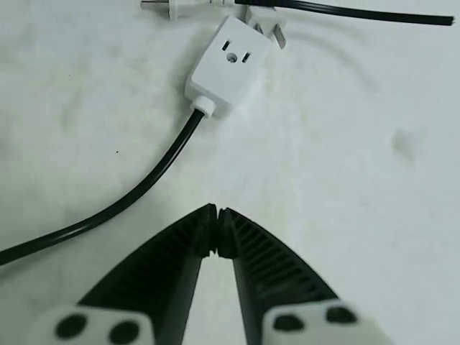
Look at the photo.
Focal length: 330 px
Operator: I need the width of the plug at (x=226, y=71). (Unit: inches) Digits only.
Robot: 1.1
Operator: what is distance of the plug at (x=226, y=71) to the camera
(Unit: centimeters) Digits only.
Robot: 16.2
